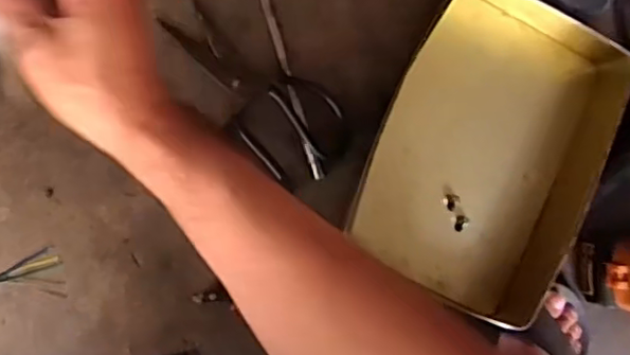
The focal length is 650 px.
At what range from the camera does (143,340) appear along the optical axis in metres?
0.63

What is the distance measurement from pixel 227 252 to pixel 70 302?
0.32 metres

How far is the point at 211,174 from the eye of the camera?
33.4cm

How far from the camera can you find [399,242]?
696 mm

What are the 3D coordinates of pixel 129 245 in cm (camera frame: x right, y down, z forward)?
(-18.4, 6.6, 63.3)

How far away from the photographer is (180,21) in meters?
0.62

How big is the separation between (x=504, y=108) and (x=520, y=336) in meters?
0.23

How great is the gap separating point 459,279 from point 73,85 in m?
0.49

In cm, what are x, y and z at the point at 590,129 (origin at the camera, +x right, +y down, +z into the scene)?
(27.8, -5.1, 69.1)

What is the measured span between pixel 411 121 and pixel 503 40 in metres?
0.13

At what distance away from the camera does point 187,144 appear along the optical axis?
33.4 cm

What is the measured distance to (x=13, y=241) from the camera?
595 millimetres

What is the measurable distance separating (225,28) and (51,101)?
0.34 metres

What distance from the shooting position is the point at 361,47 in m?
0.67

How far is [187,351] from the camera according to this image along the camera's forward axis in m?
0.65

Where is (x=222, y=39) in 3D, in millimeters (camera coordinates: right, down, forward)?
(-93, -137, 631)

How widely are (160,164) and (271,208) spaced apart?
0.06 metres

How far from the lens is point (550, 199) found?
0.71 m
